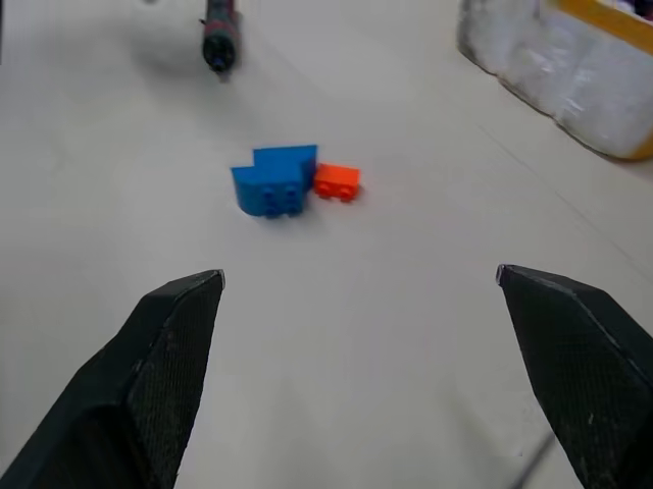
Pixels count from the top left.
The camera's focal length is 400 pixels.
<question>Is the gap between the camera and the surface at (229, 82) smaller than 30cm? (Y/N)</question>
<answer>N</answer>
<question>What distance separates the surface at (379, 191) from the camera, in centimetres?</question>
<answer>The surface at (379, 191) sits about 29.7cm away.</answer>
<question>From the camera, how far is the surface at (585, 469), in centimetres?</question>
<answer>Estimated at 6.8cm.</answer>
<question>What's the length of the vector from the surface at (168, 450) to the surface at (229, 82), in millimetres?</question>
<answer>It's about 366mm.</answer>
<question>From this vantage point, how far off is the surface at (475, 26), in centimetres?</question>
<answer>41.1cm or so.</answer>
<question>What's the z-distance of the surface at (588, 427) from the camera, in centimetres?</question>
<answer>Approximately 6.8cm.</answer>
